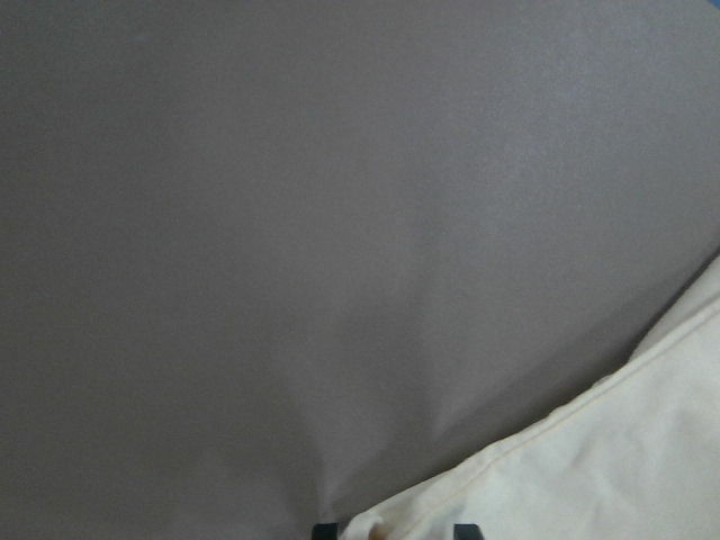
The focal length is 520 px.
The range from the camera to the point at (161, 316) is 6.2 inches.
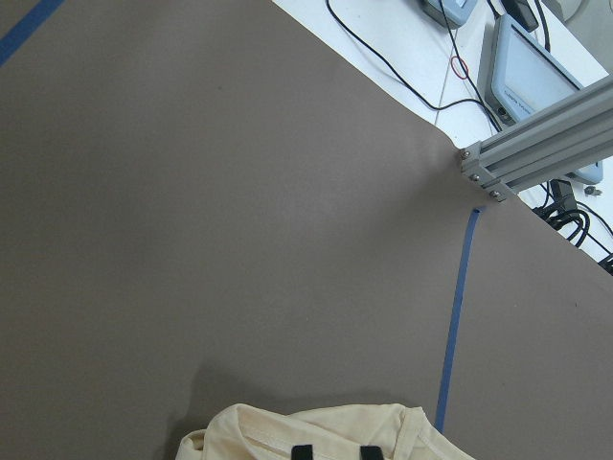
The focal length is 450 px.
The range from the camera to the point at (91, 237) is 10.5 inches.
